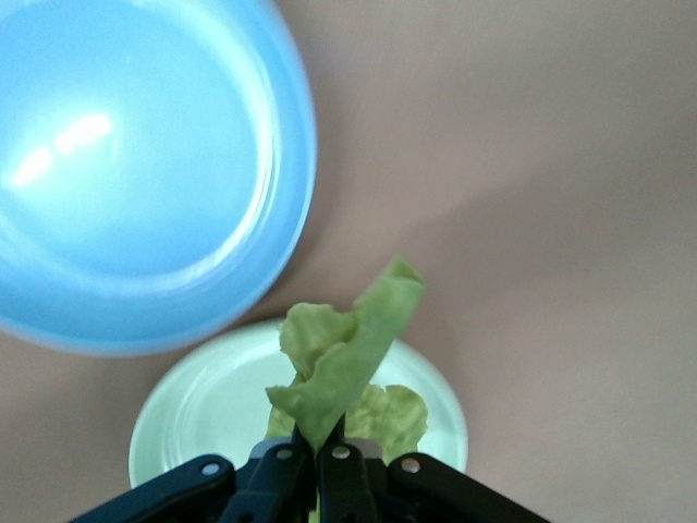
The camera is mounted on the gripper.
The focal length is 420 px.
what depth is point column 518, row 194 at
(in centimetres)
Point column 518, row 194 sits about 22.7 centimetres away.
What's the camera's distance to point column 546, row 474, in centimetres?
28.8 centimetres from the camera.
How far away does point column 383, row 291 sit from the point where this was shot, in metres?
0.143 metres, roughly.
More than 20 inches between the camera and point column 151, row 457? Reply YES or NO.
NO
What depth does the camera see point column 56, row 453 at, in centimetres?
Looks like 25.5 centimetres.
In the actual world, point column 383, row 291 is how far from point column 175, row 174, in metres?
0.127 metres or so.
